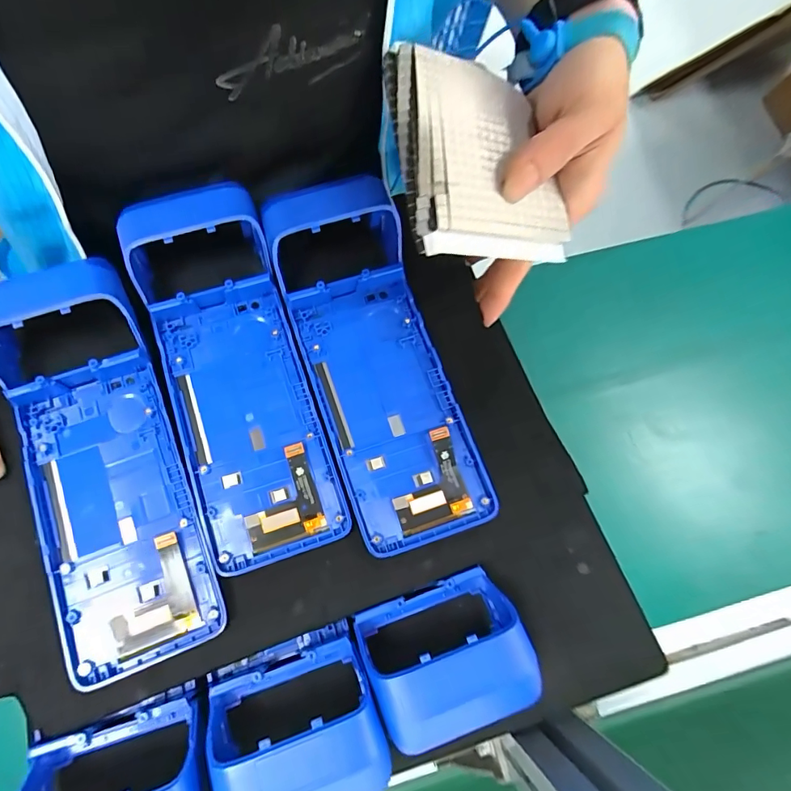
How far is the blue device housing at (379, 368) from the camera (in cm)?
27.9
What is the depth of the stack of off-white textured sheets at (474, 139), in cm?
25.4
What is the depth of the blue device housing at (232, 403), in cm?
26.9
